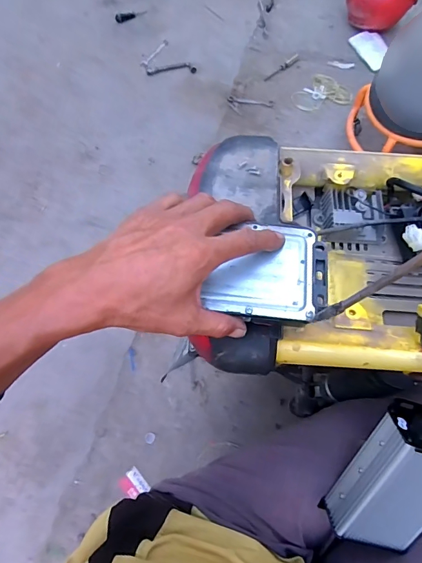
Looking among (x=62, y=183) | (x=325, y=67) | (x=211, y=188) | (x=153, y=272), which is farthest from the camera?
(x=325, y=67)

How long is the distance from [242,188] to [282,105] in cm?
94.9

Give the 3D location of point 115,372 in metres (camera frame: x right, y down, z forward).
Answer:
(-0.228, 0.217, 0.929)

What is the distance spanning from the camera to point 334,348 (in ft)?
1.22

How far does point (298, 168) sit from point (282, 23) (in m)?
1.21

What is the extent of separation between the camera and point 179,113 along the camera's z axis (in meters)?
1.23

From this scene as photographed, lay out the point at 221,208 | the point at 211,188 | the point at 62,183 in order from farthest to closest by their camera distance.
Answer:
the point at 62,183 > the point at 211,188 > the point at 221,208

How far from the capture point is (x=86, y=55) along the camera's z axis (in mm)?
1336

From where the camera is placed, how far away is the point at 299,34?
4.417 feet

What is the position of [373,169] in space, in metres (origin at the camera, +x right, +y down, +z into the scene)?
(0.192, -0.132, 0.460)

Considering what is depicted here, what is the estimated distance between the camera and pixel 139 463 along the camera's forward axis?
0.86 metres

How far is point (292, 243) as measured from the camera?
0.36 metres

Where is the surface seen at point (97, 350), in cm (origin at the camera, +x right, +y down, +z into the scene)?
(-27.2, 16.7, 93.9)

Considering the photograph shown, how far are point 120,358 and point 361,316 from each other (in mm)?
685

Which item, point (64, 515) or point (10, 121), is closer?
point (64, 515)

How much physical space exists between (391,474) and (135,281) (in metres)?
0.33

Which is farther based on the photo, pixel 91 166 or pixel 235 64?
pixel 235 64

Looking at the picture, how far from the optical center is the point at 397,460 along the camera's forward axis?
1.297 ft

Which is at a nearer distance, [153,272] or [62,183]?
[153,272]

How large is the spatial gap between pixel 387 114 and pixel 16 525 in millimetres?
1272

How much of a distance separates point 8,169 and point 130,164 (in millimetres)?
346

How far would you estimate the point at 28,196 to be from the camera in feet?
3.64

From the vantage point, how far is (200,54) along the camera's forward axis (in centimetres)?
131.2
